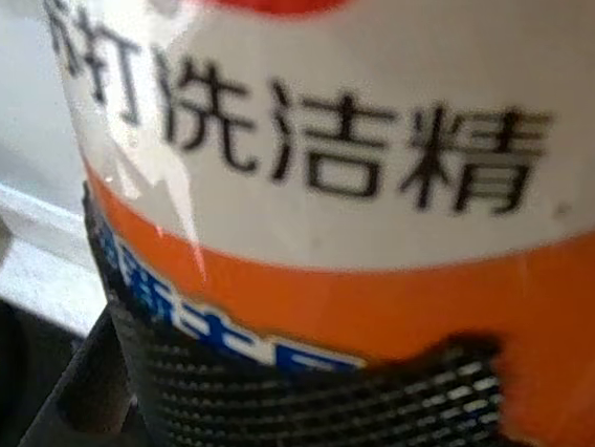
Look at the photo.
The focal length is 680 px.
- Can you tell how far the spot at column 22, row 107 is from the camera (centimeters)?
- roughly 45.3 centimetres
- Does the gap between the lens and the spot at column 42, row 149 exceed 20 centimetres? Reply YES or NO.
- YES
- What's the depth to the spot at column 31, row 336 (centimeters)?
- roughly 50.3 centimetres
